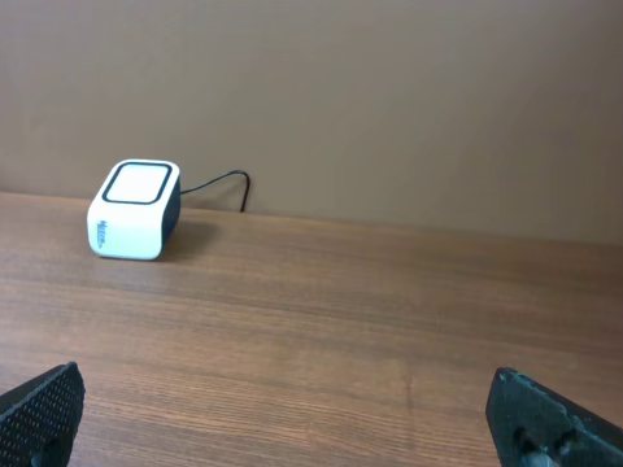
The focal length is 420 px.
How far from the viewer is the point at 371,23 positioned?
0.516 meters

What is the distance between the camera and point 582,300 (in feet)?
1.582

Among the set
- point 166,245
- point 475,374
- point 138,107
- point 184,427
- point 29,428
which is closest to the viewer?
point 29,428

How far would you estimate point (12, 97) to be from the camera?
23.16 inches

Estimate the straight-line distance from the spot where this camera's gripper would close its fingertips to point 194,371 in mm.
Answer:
272

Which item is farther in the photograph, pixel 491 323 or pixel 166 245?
pixel 166 245

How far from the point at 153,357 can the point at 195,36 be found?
40.6 cm

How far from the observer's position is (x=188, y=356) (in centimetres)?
35.4

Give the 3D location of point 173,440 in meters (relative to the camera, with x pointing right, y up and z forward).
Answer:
(-0.094, -0.141, 0.281)

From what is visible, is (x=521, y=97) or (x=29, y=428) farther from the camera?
(x=521, y=97)

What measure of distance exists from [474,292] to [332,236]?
191mm

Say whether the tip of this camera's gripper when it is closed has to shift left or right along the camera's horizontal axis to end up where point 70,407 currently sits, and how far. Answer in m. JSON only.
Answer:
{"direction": "left", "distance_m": 0.046}

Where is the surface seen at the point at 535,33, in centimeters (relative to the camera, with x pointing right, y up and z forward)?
(26.4, 23.7, 51.0)

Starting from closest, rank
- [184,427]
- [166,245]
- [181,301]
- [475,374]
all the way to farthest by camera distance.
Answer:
[184,427], [475,374], [181,301], [166,245]

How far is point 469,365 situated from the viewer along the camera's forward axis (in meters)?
0.374

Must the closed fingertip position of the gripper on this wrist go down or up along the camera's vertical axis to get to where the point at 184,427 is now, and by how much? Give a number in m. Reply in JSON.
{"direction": "down", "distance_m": 0.102}

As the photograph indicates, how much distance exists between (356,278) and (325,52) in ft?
0.941

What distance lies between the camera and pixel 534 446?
0.082 meters

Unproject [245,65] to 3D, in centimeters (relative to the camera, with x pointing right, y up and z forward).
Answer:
(-8.7, 22.1, 54.8)

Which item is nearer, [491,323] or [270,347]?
[270,347]

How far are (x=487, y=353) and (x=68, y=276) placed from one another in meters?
0.434

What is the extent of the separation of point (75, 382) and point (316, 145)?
52.6cm

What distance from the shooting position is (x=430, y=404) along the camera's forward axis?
1.085ft

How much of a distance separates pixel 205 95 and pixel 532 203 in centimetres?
47.7

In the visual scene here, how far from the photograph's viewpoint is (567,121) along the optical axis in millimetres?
552

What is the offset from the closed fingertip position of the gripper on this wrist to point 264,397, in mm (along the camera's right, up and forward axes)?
(-31, -91, 226)

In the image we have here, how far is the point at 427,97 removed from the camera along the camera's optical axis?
21.66 inches
